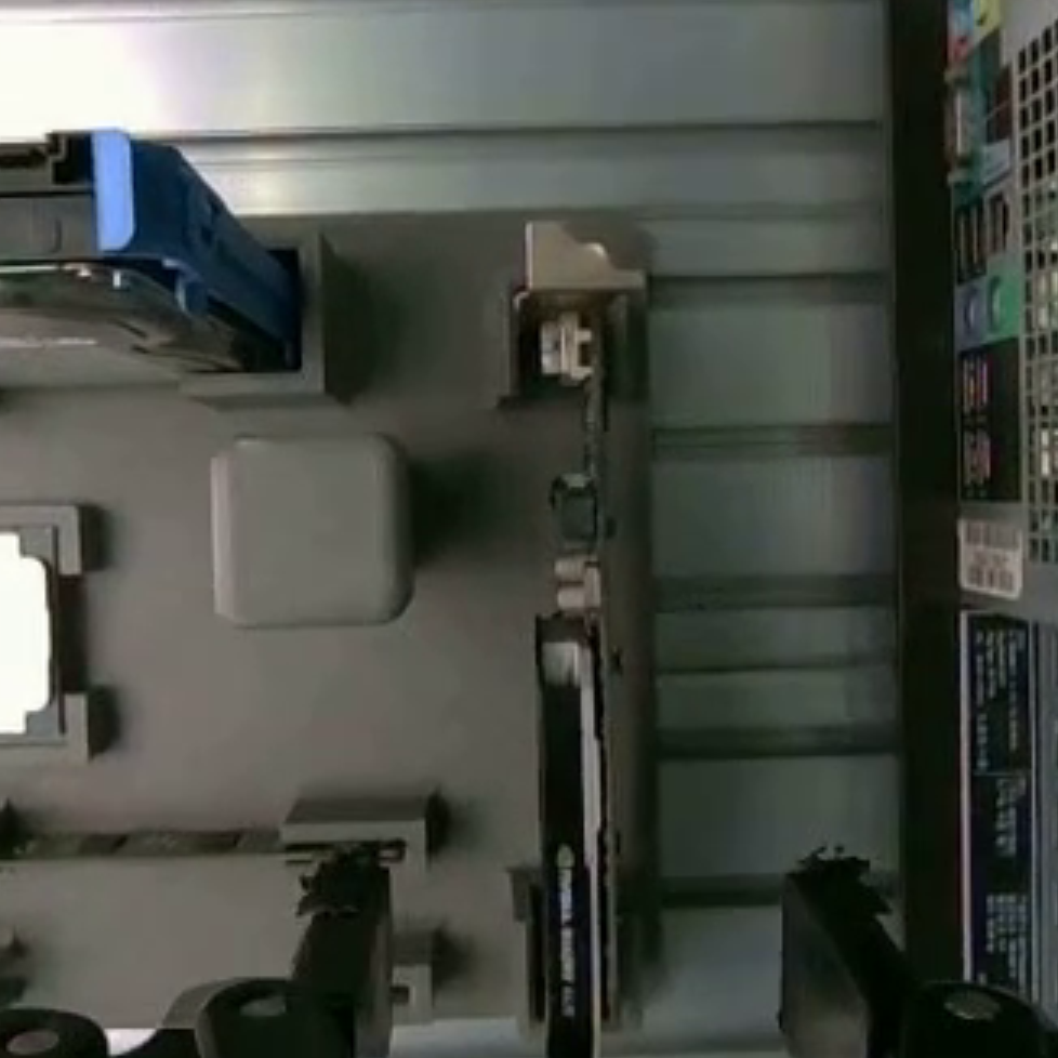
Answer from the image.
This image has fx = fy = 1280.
Prompt: Camera directions only: what left/right, up/down and forward/back move takes the grey square block at (306, 511) to the blue clip at (163, 219)?
Response: 1.8 centimetres left, then 4.1 centimetres up, then 1.1 centimetres back.

Prompt: Does the grey square block at (306, 511) measure narrower than 7 centimetres?
Response: Yes.

